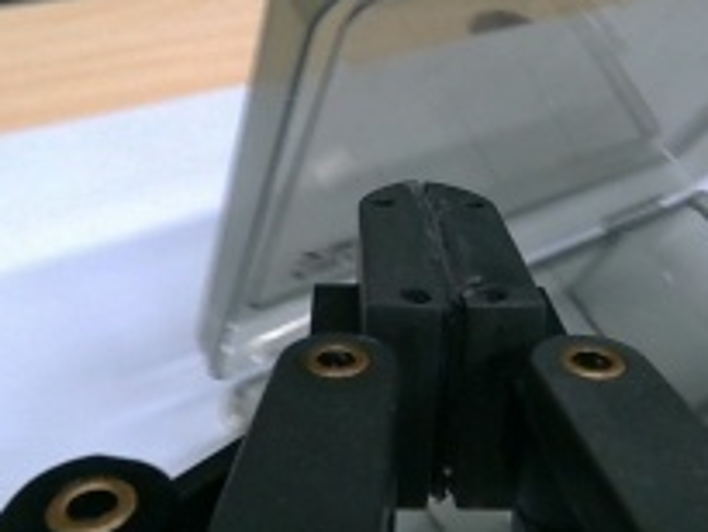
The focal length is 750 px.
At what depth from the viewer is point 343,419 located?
0.219 feet

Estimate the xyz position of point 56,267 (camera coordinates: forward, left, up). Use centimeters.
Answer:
(25.1, 9.9, 0.0)

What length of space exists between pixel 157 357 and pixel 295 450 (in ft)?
0.612

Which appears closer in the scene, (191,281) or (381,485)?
(381,485)

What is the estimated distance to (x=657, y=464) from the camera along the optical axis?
61mm

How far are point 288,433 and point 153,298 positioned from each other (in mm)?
196

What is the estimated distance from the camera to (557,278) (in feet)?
0.885

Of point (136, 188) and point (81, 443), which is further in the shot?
point (136, 188)

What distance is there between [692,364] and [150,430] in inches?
6.83

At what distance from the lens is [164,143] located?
11.46 inches

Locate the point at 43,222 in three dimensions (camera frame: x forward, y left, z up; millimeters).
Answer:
(259, 107, 15)

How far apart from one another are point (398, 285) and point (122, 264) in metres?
0.190

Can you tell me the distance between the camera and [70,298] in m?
0.245

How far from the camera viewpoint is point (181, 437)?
0.743ft

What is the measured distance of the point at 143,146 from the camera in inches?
11.35

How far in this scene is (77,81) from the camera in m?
0.328

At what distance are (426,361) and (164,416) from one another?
163mm

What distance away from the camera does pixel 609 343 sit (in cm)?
7.8

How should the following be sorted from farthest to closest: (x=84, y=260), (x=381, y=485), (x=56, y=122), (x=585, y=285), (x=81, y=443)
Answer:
(x=56, y=122), (x=585, y=285), (x=84, y=260), (x=81, y=443), (x=381, y=485)

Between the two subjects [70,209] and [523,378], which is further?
[70,209]

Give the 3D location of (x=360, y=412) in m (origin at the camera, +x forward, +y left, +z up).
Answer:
(0.068, -0.001, -0.013)

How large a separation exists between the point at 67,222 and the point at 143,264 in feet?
0.102

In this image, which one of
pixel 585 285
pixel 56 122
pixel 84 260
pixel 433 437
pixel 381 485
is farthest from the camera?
pixel 56 122
